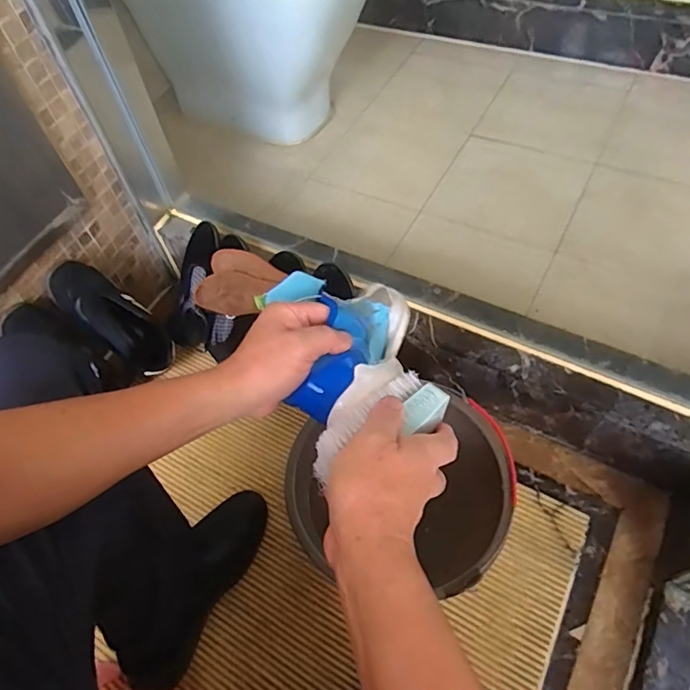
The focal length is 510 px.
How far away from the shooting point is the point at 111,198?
35.94 inches

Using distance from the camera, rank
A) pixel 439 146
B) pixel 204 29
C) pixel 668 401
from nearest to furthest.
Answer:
pixel 668 401 < pixel 204 29 < pixel 439 146

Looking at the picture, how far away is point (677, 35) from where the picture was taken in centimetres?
133.3

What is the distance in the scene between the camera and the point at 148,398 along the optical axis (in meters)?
0.40

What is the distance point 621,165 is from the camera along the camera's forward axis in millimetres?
1240

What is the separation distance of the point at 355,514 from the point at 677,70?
1.60 m

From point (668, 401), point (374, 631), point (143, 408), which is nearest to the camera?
point (374, 631)

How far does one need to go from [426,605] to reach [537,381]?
1.765 feet

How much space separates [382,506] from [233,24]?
1168 mm

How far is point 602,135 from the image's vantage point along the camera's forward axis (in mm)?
1299

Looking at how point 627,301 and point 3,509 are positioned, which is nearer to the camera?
point 3,509

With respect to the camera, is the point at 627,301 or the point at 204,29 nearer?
the point at 627,301

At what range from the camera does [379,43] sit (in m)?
1.61

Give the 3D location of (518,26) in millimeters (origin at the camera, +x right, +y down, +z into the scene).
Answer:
(482, -893, 1484)

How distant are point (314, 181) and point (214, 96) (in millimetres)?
353

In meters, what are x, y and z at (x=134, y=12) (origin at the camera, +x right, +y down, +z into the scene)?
(-0.465, -0.731, 1.111)

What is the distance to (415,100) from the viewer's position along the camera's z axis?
55.10 inches

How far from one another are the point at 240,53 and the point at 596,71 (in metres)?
0.97

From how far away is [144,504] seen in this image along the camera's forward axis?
66.0 cm

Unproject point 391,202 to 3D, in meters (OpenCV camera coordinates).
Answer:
(0.103, -0.327, 1.194)

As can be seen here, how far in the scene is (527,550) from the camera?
2.472ft

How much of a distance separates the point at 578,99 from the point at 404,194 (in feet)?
1.91

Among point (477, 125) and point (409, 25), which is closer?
point (477, 125)
